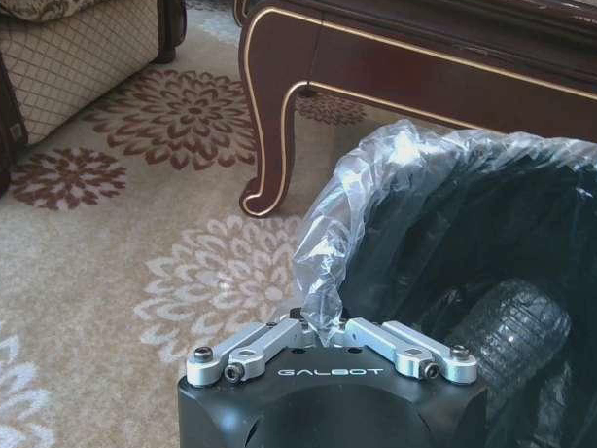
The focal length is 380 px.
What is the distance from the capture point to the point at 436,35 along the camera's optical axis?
54.6 cm

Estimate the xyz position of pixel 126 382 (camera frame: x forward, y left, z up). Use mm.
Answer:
(523, 236, -218)

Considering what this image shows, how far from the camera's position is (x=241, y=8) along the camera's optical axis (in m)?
1.74

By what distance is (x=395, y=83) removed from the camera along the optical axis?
60.2cm

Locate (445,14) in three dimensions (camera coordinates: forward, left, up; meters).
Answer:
(0.522, -0.201, 0.286)

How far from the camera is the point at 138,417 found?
493 millimetres

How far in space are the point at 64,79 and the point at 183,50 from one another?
0.71 m

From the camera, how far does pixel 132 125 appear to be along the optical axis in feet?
3.27

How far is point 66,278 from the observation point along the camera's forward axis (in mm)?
624

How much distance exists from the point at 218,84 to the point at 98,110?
41.0 centimetres

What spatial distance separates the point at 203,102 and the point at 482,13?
2.777 feet

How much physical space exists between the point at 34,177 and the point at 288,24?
0.60 m

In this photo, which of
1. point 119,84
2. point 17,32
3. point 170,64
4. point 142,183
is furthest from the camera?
point 170,64

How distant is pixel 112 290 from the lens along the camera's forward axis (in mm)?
624

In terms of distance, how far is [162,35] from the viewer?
1207 mm

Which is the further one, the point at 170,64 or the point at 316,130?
the point at 170,64

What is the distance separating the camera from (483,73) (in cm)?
57.1

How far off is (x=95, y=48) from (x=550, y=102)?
94.1 centimetres

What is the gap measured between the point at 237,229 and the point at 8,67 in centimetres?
49.4

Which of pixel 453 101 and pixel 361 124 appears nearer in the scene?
pixel 453 101

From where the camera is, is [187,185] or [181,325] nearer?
[181,325]

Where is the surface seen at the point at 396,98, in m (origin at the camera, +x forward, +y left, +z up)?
(0.618, -0.158, 0.201)

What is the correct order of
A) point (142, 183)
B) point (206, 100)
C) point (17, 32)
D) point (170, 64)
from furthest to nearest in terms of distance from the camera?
point (170, 64), point (206, 100), point (142, 183), point (17, 32)
